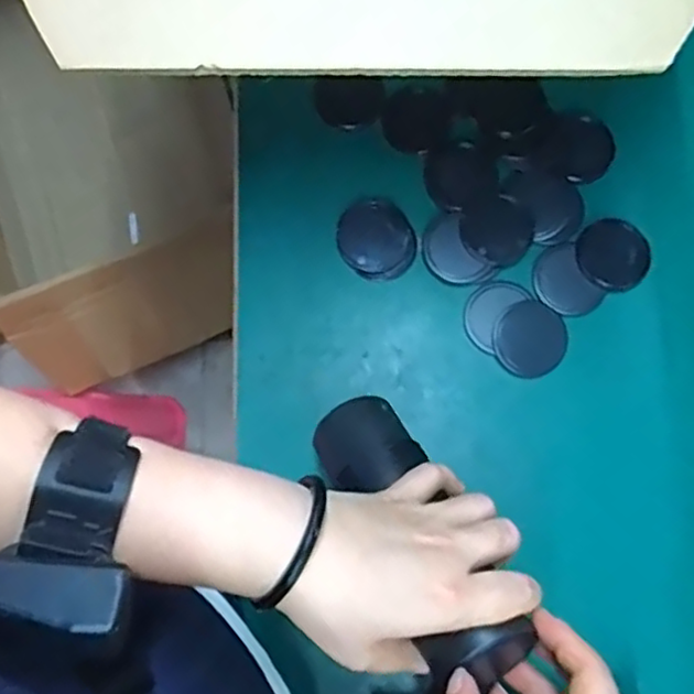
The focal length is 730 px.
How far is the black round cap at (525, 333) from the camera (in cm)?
50.3
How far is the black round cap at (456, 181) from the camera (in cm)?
52.3
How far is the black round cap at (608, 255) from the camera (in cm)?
51.1
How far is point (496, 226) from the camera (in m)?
0.51
